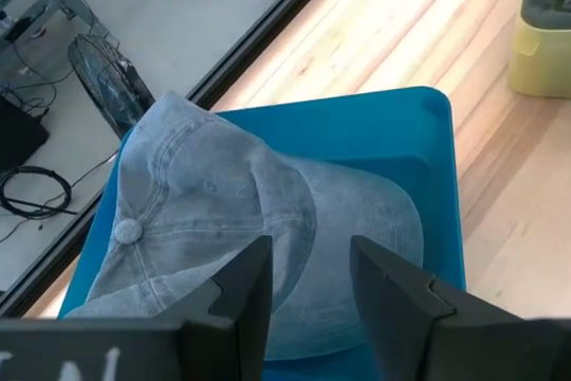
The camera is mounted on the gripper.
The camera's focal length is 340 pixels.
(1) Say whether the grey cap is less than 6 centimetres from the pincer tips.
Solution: No
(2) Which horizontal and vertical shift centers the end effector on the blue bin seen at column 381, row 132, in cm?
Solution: Right: 6.2 centimetres, up: 1.2 centimetres
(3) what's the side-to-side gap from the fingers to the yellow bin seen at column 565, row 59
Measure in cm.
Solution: Right: 16.6 centimetres
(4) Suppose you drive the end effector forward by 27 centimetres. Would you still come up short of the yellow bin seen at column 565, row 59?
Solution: No
